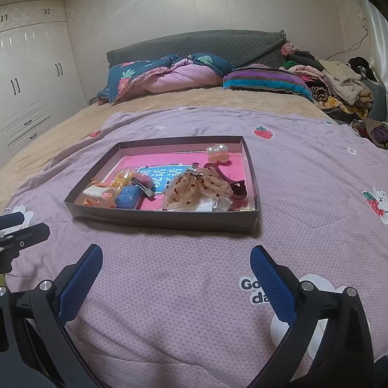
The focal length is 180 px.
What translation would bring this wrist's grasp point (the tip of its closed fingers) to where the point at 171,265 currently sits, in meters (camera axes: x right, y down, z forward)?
(-0.014, 0.047, 0.076)

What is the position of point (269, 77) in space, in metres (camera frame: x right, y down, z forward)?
(0.519, -0.759, 0.948)

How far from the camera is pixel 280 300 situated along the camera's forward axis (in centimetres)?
7.1

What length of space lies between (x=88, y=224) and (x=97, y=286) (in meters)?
0.122

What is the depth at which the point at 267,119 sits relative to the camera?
55.3 centimetres

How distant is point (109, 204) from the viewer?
0.257 metres

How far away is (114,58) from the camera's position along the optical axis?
67.47 inches

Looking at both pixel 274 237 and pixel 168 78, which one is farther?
pixel 168 78

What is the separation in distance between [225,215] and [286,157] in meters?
0.248

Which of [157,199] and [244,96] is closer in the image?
[157,199]

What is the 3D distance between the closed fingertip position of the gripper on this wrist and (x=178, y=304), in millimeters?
86

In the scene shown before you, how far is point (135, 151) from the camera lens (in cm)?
42.9

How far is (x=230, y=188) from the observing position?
0.240 meters

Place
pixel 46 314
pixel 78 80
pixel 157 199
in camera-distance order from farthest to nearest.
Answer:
pixel 78 80
pixel 157 199
pixel 46 314

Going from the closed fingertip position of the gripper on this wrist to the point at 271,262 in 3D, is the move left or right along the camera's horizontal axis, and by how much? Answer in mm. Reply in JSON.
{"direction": "right", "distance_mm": 54}

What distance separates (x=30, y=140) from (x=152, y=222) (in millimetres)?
2413

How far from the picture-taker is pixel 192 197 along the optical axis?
0.762 feet

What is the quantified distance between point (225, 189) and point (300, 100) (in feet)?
3.348

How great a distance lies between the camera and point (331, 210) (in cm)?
23.5

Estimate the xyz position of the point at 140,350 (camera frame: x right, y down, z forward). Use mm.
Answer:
(-50, 162, 131)

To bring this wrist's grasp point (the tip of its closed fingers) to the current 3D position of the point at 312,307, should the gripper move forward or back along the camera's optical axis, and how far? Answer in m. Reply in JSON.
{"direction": "back", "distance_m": 0.076}

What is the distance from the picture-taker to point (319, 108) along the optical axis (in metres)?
1.147

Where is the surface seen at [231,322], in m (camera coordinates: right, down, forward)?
(0.041, 0.126, 0.147)

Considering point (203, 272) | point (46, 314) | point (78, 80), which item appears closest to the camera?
point (46, 314)

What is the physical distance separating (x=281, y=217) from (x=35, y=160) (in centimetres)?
95.1

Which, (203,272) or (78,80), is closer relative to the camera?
(203,272)

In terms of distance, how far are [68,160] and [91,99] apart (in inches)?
98.73
